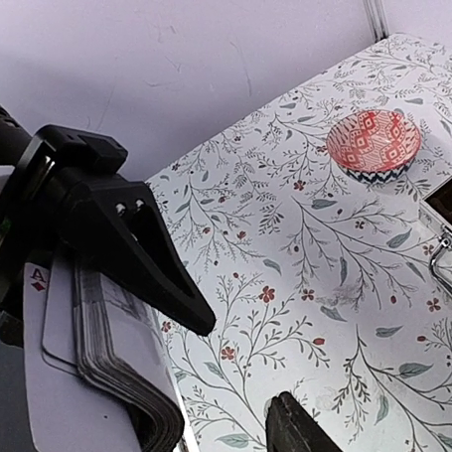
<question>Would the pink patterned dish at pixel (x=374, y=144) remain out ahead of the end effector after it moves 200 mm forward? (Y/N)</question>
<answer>Y</answer>
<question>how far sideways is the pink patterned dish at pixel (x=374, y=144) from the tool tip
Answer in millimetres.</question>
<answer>right by 239 mm</answer>
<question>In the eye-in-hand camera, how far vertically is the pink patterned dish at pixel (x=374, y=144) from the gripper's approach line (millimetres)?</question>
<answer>up by 31 mm</answer>
